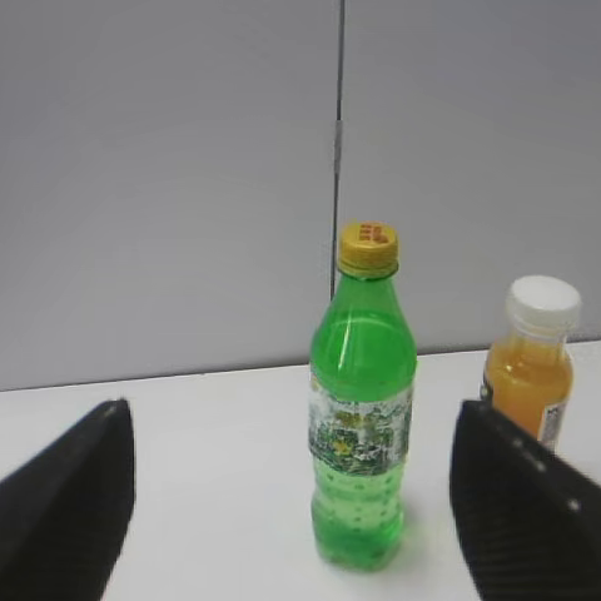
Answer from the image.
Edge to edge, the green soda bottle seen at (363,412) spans 5.9 cm.
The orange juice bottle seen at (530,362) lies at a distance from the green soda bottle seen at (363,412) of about 11.6 cm.
